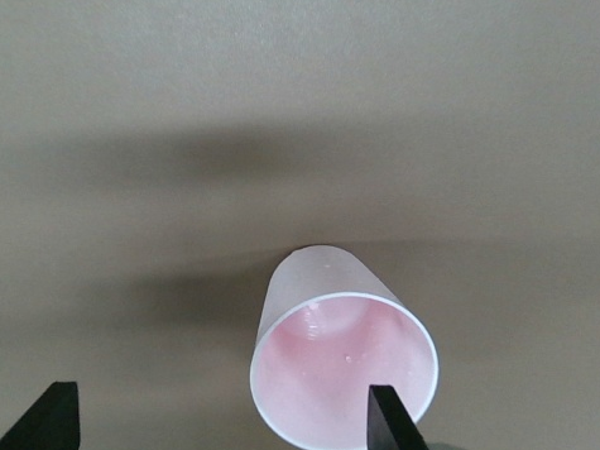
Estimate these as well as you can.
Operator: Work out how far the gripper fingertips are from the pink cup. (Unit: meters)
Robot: 0.127 meters
